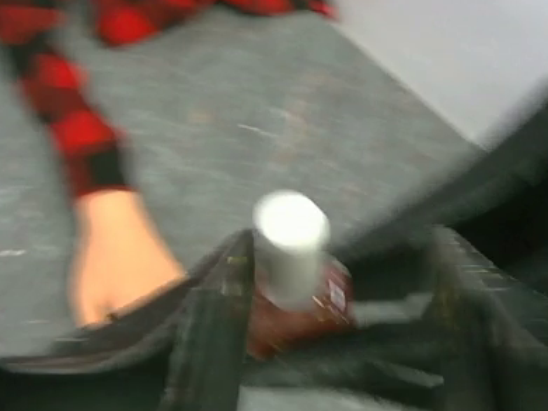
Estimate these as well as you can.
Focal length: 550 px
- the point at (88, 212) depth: 49.4 centimetres
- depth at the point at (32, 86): 54.7 centimetres
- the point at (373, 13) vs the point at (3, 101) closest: the point at (3, 101)
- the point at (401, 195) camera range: 63.7 centimetres
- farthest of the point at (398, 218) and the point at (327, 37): the point at (327, 37)
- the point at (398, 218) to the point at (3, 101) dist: 51.7 centimetres
